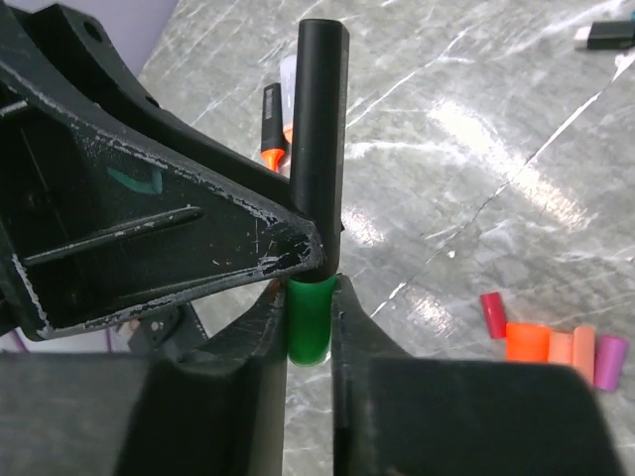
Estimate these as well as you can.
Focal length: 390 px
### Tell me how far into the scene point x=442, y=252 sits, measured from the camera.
292 millimeters

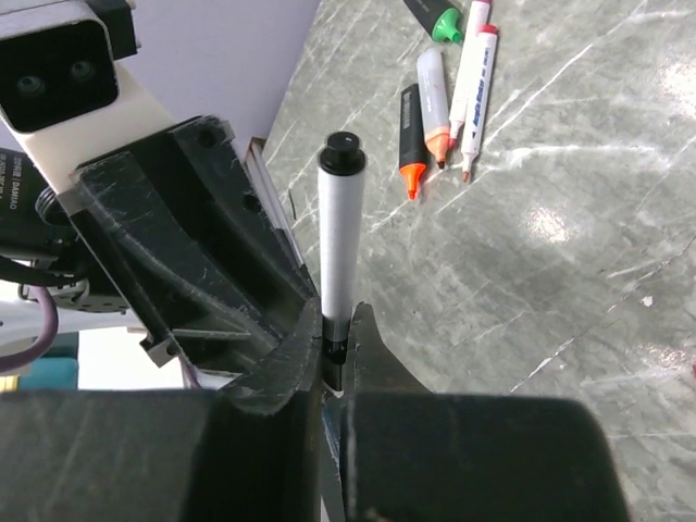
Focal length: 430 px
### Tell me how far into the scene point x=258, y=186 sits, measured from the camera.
650 millimeters

